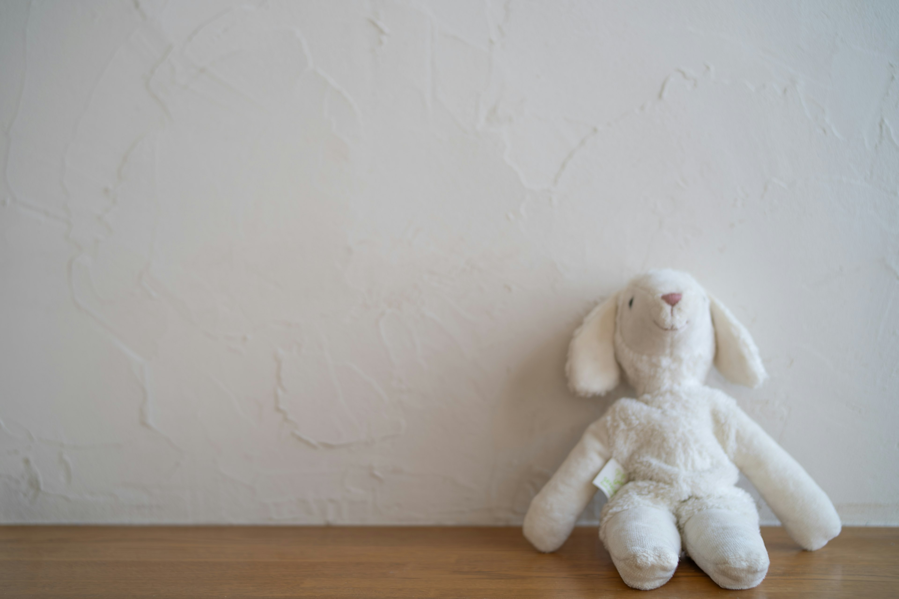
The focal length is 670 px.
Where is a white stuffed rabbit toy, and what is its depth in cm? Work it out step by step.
Position in the image: (675, 443)
Edge pixels: (629, 284), (721, 586)
Size in the image = √((721 - 629)² + (586 - 284)²) = 316 px
Real size ≈ 24.0 cm
Distance = focal length × real size / size in the image = 670 × 24.0 / 316 = 50.9 cm
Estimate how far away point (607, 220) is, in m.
0.565
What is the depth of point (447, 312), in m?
0.570
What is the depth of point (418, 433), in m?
0.573
